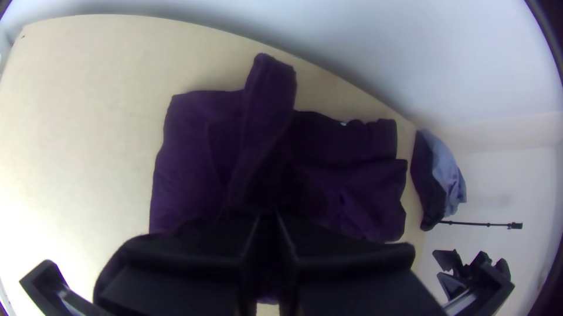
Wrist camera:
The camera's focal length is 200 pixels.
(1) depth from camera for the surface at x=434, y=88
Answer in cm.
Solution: 43.9 cm.
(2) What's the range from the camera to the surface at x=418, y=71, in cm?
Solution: 38.7 cm.
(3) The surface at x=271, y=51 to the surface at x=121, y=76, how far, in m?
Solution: 0.219 m.
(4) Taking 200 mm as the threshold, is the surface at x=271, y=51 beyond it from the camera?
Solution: Yes.
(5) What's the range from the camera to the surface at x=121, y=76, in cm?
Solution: 17.9 cm.
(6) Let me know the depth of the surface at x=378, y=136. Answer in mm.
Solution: 323 mm.
